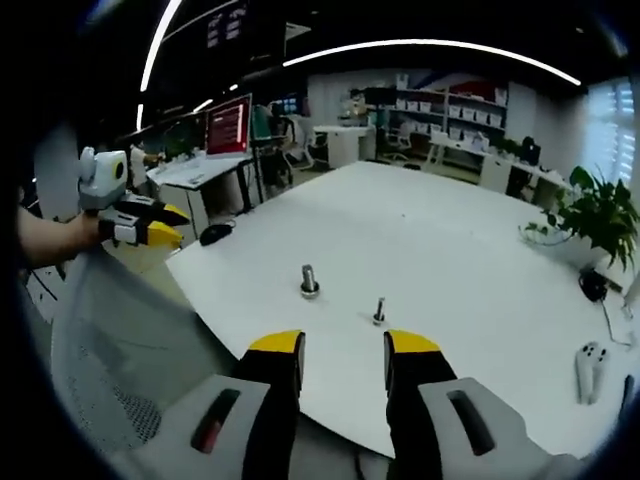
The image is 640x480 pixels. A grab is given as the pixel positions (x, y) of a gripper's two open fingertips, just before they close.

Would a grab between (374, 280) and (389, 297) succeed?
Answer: No

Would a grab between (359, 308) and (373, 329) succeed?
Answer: No

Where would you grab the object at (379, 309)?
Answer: [[371, 301], [387, 323]]

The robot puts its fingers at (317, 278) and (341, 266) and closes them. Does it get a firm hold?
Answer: No

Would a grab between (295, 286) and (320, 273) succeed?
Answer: Yes

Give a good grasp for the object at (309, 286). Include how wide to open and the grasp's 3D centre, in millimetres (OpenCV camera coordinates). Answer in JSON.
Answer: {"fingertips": [[294, 283], [323, 278]], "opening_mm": 52, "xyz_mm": [-47, 75, 377]}

